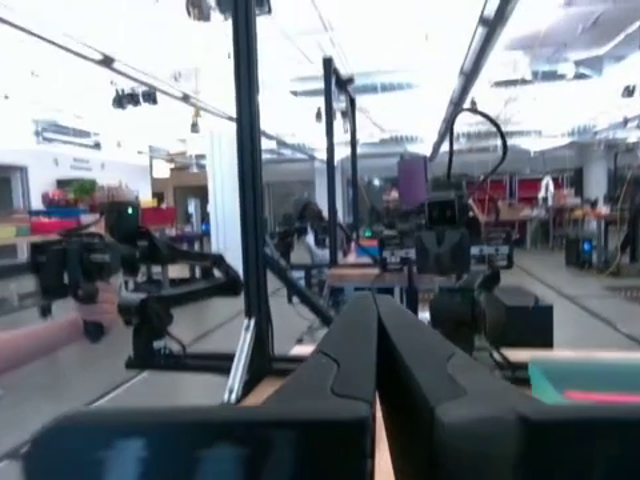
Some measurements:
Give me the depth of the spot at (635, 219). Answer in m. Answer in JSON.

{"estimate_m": 5.00}

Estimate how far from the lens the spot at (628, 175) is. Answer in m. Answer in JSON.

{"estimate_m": 5.03}

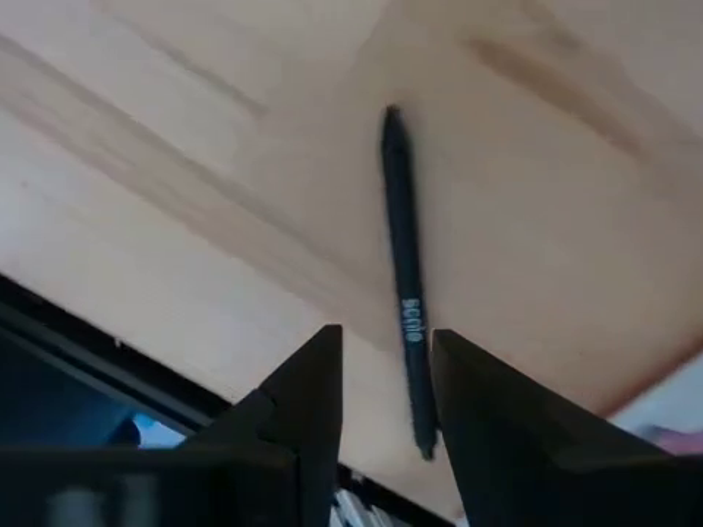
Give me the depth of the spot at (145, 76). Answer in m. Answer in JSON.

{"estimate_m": 0.15}

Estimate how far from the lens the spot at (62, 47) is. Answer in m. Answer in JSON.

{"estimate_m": 0.15}

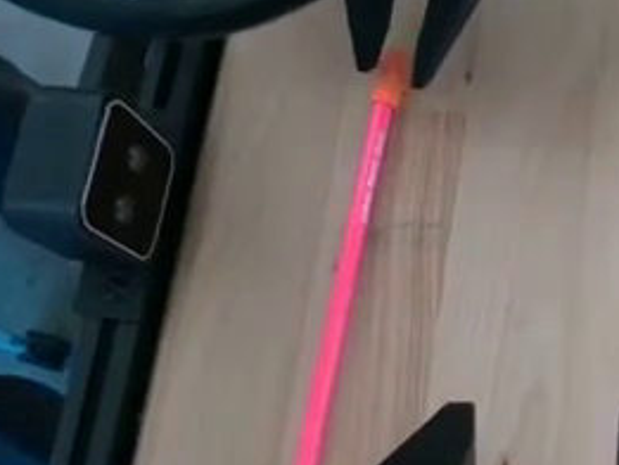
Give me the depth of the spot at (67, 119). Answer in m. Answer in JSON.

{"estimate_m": 0.26}

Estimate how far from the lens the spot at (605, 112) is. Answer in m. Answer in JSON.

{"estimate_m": 0.28}

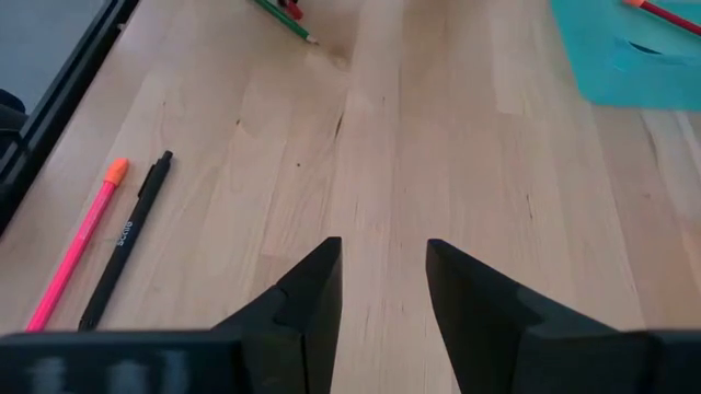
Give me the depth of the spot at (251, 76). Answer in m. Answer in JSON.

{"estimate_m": 0.34}

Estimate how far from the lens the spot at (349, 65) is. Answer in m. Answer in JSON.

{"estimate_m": 0.35}

